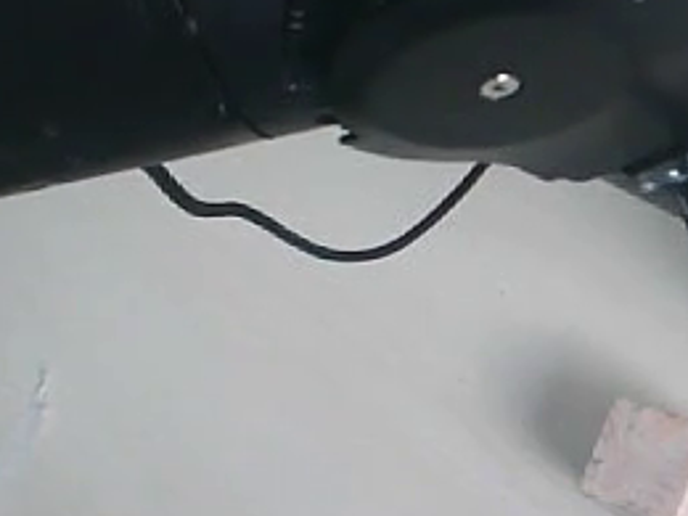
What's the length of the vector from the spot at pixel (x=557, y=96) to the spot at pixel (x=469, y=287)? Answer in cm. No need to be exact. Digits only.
38
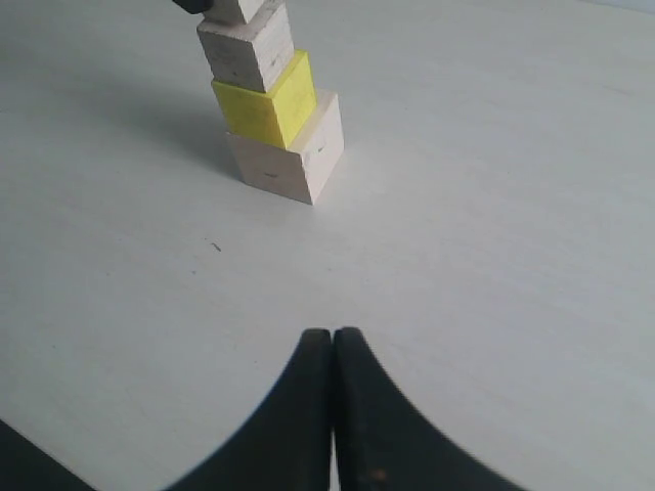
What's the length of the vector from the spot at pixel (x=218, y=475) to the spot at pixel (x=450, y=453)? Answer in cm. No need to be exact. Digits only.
3
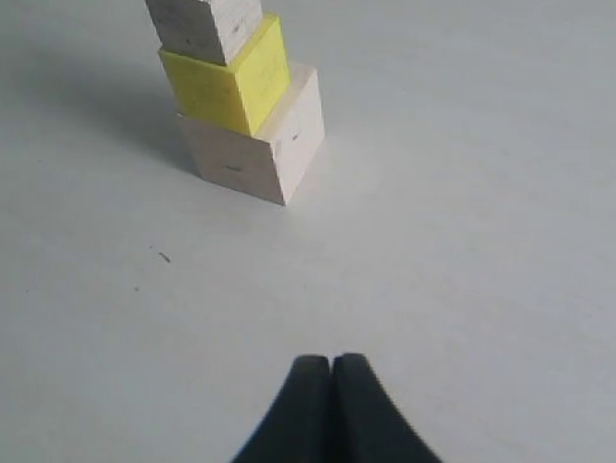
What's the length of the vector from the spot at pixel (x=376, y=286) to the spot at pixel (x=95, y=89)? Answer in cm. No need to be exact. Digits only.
35
